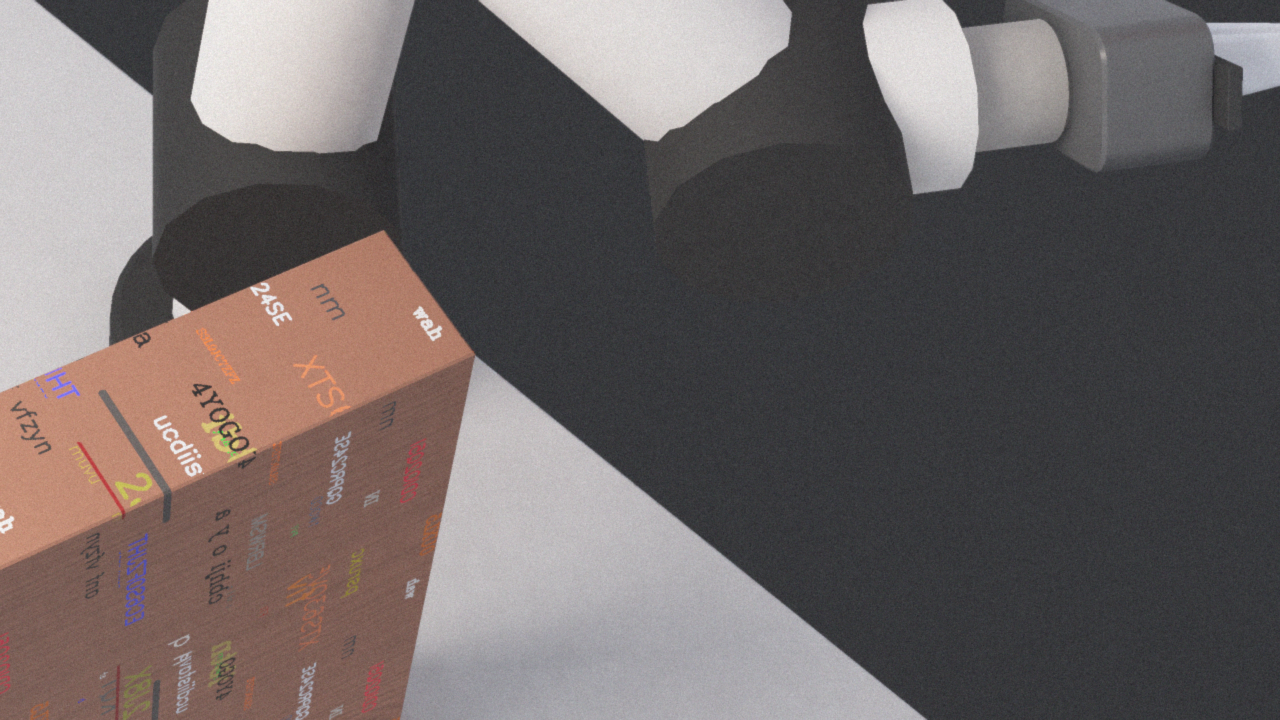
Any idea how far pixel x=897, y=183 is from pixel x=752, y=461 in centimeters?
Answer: 134.8 centimetres
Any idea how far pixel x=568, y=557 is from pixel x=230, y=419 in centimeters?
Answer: 36.3 centimetres
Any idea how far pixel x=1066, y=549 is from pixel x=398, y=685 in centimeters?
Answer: 137.5 centimetres
